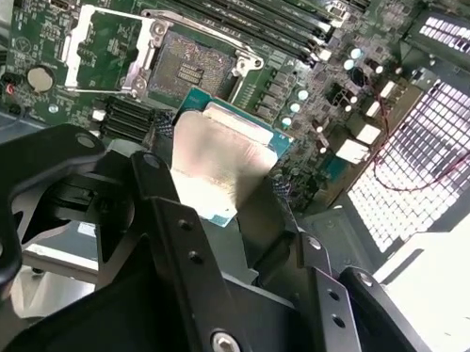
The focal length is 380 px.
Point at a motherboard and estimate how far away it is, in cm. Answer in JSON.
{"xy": [295, 46], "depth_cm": 29.0}
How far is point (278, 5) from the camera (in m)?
0.272
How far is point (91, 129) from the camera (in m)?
0.320
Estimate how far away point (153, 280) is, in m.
0.076
